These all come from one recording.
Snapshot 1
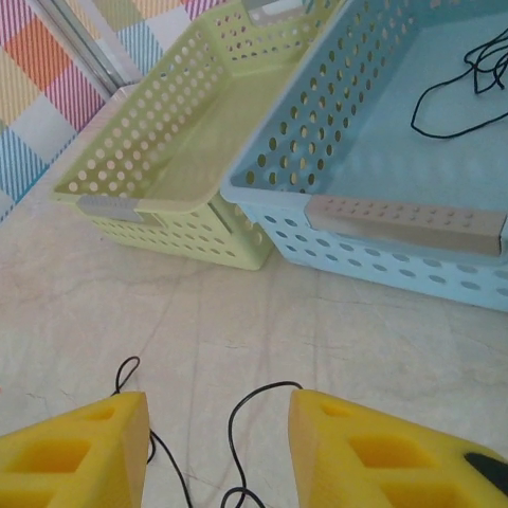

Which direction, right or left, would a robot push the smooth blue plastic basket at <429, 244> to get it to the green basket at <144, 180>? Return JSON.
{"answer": "left"}
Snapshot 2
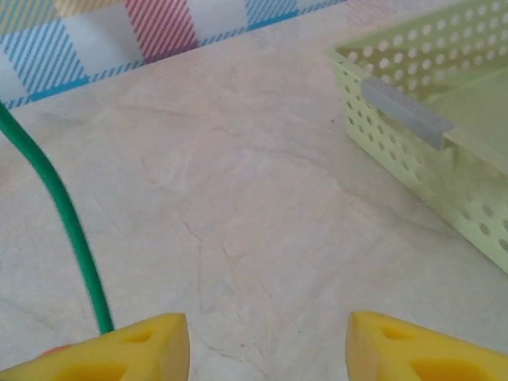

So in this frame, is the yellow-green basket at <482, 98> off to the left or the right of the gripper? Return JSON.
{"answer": "right"}
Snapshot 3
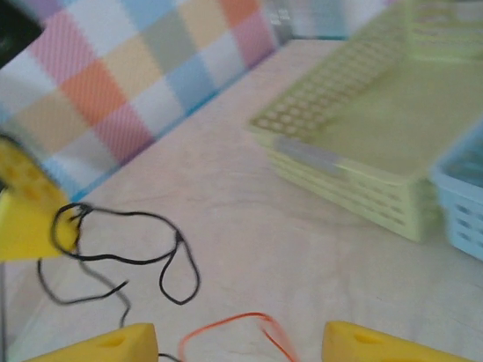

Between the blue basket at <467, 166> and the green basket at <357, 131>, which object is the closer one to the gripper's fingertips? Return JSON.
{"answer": "blue basket"}
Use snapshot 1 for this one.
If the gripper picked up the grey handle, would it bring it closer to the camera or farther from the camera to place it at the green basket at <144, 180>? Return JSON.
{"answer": "farther"}
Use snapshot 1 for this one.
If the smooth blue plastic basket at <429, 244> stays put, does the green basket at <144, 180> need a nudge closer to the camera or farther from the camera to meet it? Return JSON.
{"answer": "closer"}
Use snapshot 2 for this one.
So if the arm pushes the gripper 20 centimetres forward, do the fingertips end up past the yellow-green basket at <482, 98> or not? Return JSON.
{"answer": false}
